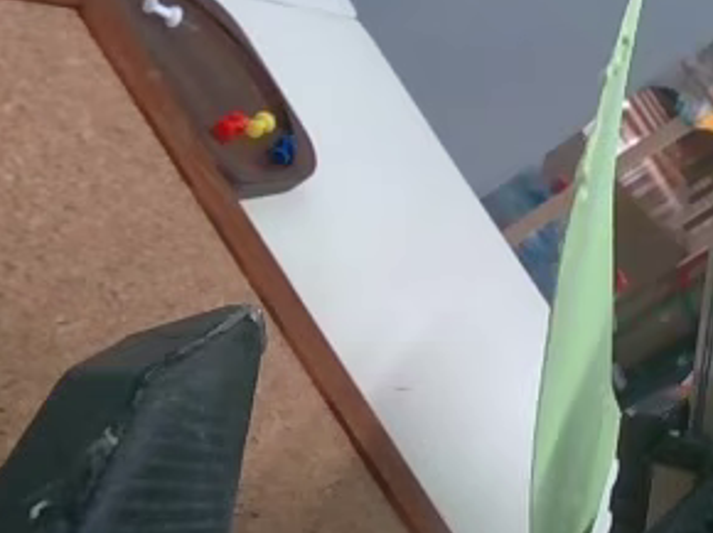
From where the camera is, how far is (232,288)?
29.0cm

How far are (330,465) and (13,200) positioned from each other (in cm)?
10.8

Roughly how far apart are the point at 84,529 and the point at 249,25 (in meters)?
0.41

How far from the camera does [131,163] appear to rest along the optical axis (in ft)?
0.93

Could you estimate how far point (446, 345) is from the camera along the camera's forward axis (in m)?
0.43

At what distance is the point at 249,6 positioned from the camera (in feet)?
1.55

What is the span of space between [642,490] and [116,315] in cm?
13.7

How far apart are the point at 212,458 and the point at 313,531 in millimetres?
172

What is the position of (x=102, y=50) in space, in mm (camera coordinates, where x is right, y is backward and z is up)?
(-76, -309, 66)

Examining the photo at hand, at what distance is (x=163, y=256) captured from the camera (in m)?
0.27

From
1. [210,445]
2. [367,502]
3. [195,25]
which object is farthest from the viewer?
[195,25]

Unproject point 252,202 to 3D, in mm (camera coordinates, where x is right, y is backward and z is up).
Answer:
(-36, -353, 23)

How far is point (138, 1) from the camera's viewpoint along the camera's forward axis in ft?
1.15

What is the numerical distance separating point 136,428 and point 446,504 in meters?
0.28

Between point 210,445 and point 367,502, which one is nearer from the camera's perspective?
point 210,445

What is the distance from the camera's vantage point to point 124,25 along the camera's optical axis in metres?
0.32

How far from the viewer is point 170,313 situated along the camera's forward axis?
0.848 feet

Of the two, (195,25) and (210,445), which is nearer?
(210,445)

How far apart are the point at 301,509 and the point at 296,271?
11.3 centimetres

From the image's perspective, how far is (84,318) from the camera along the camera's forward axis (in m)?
0.23

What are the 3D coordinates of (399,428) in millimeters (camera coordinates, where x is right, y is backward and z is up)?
(16, -346, -57)

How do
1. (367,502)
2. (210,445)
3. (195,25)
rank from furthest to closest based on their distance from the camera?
1. (195,25)
2. (367,502)
3. (210,445)
